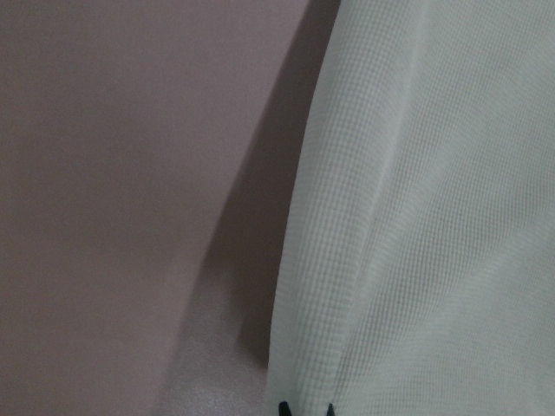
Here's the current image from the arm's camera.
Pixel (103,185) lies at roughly 165 mm from the camera.
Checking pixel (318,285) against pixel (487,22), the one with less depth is pixel (318,285).
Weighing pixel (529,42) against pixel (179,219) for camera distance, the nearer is pixel (179,219).
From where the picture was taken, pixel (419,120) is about 181 mm away.
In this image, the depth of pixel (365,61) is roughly 153 mm.
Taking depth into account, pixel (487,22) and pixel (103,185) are 194 mm apart.
